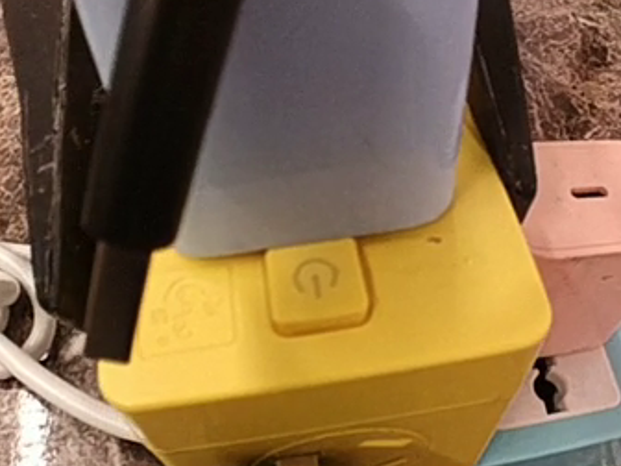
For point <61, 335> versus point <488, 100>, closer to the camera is point <488, 100>.
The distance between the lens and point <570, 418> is 129 mm.
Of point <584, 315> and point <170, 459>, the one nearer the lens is point <170, 459>.
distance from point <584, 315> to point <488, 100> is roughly 56 mm
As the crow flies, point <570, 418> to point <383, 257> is 77 mm.
